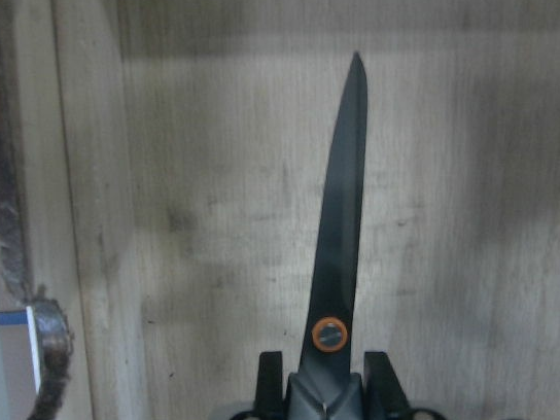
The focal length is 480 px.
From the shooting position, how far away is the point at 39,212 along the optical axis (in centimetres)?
14.6

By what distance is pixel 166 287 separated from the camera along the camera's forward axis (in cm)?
21.2

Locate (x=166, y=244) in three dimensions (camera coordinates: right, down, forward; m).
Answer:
(-0.050, 0.015, 0.209)

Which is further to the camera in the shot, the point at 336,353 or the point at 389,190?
the point at 389,190

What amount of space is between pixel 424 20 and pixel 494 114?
4.9 centimetres

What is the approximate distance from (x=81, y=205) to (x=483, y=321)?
0.177m

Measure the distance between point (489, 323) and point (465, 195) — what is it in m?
0.061

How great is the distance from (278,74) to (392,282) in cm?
10.3

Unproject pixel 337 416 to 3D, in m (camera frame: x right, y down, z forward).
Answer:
(0.016, 0.058, 0.133)

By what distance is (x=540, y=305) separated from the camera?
0.702 ft

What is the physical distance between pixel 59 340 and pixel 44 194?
0.051m

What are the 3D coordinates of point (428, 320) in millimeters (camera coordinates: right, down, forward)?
(67, 50, 215)

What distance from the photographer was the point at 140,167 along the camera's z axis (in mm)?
202

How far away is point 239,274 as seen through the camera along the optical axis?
0.211 meters

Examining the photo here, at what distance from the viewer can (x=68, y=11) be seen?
0.157 metres

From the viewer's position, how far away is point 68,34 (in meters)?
0.158

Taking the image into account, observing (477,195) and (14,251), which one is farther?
(477,195)

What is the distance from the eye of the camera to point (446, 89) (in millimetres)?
197

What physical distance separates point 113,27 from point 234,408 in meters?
0.150

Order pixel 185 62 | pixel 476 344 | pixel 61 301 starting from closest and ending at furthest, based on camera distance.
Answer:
pixel 61 301
pixel 185 62
pixel 476 344

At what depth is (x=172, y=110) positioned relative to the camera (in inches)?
7.79

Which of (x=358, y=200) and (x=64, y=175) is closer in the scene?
(x=358, y=200)

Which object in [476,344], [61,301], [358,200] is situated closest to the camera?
[358,200]
